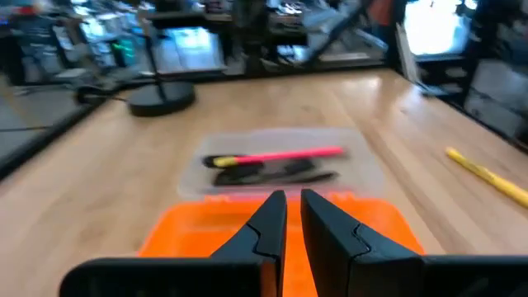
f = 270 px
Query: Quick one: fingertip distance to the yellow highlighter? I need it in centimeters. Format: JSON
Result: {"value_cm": 31.8}
